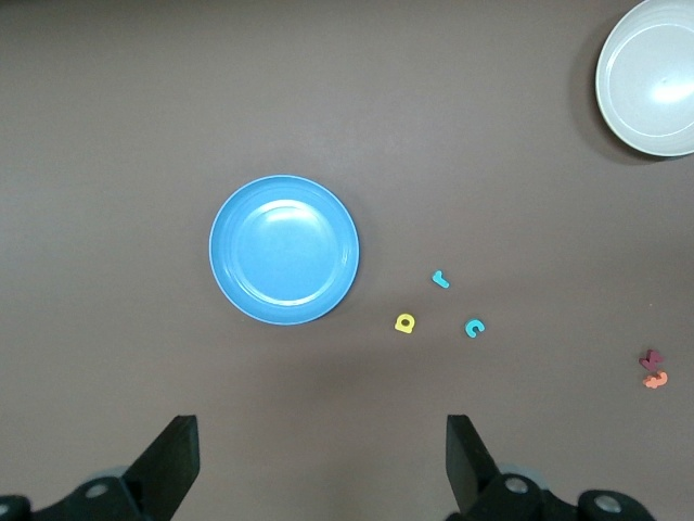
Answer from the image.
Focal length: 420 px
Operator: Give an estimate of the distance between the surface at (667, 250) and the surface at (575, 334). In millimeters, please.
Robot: About 167 millimeters.
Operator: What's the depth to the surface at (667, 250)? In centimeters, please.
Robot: About 56.8 centimeters.
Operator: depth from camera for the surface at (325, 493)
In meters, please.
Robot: About 0.619 meters.
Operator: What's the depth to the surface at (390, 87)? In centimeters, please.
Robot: About 54.9 centimeters.
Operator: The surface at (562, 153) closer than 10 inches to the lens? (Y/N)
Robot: N.
